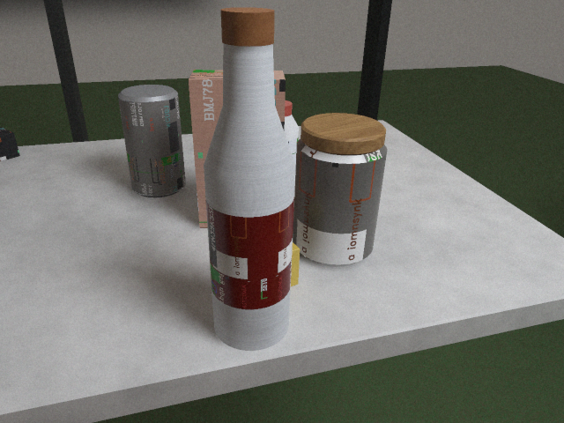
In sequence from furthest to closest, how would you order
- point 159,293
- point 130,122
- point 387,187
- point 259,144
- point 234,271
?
point 387,187
point 130,122
point 159,293
point 234,271
point 259,144

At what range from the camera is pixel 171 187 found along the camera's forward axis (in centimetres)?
54.8

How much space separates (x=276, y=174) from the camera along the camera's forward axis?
0.909 ft

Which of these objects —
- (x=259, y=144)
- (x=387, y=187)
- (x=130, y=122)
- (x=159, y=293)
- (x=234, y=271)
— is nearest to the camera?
(x=259, y=144)

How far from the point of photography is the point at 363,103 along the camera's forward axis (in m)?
1.91

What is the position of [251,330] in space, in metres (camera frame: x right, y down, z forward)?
(-0.022, 0.086, 0.329)

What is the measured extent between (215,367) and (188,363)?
2.0cm

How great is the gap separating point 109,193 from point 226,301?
0.30 metres

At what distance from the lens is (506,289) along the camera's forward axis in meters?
0.41

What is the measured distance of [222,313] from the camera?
1.086ft

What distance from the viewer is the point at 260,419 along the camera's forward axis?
1.26 m

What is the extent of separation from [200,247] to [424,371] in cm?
119.9

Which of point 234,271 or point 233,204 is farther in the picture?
point 234,271

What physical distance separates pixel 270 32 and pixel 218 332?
218mm

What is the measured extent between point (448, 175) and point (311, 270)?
0.30 meters

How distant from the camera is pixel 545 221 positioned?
2283 millimetres

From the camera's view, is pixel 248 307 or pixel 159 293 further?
pixel 159 293

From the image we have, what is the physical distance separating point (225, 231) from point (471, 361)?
55.95 inches

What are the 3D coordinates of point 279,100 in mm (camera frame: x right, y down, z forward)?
(-2, -104, 428)

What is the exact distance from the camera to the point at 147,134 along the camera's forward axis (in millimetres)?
508

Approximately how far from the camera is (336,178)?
1.264 feet

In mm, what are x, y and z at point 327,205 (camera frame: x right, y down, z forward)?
(40, -5, 400)

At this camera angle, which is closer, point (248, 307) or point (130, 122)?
point (248, 307)
